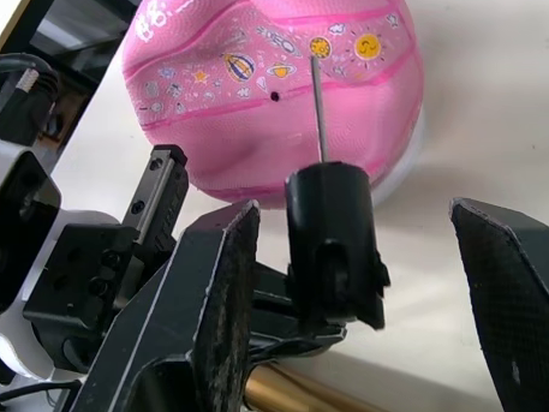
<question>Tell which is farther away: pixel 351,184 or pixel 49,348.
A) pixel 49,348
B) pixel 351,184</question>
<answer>A)</answer>
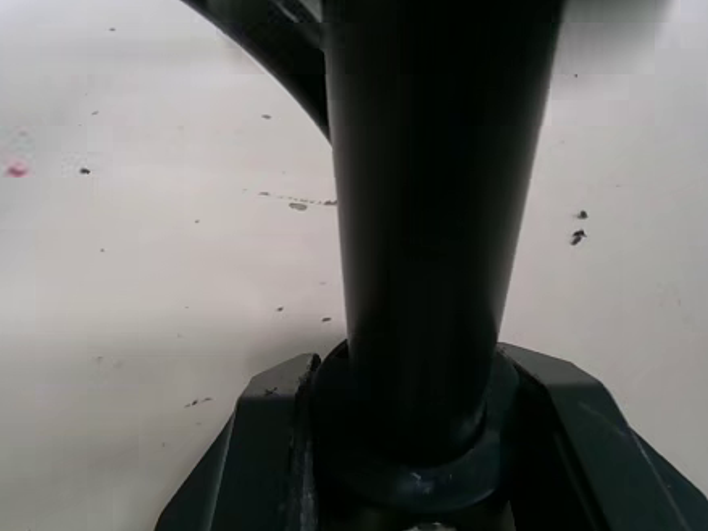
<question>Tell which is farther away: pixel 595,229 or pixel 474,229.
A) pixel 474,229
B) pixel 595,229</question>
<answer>B)</answer>
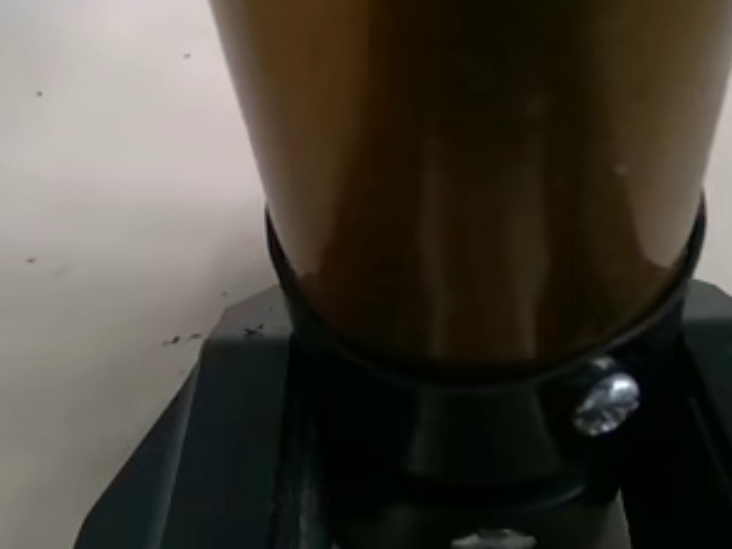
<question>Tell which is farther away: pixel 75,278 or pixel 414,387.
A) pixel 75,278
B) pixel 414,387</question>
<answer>A)</answer>
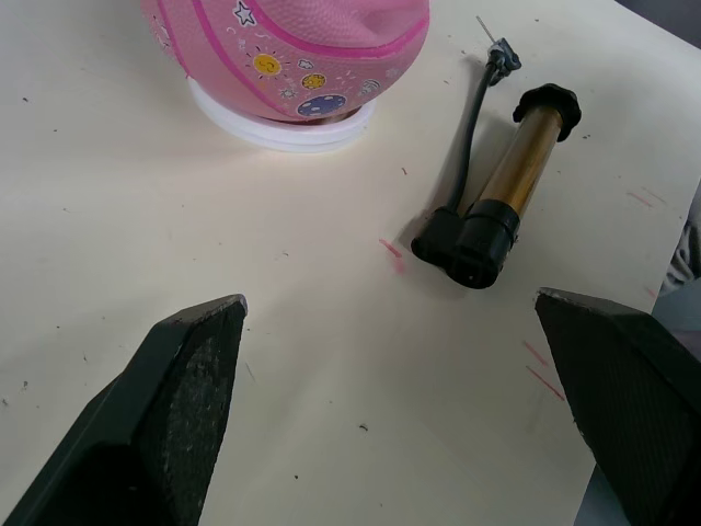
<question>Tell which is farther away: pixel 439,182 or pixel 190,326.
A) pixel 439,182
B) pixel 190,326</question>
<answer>A)</answer>
